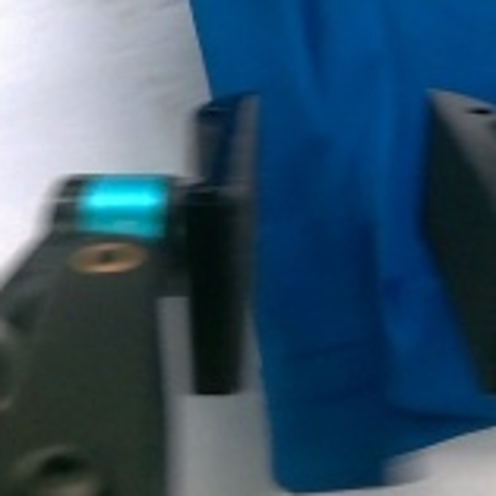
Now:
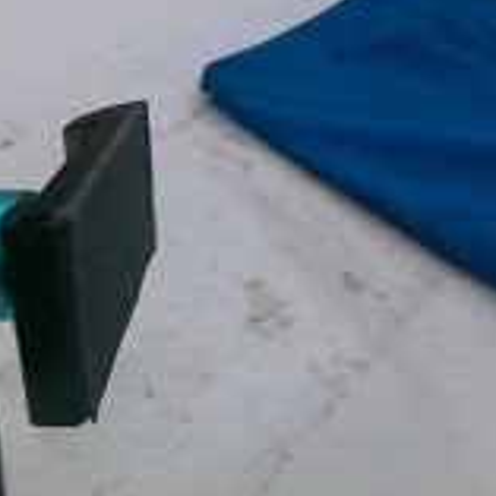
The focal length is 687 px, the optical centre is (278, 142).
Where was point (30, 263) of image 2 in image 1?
on the gripper
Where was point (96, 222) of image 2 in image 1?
on the gripper
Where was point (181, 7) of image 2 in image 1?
out of view
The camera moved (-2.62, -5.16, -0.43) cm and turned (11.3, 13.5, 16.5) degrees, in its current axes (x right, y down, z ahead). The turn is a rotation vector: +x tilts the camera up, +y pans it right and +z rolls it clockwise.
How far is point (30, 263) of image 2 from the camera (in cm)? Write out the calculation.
Same point in image 1: it moves with the camera, so can't triangulate
Depth ≈ 7.5 cm
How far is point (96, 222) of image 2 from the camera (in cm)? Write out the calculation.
Same point in image 1: it moves with the camera, so can't triangulate
Depth ≈ 8.2 cm
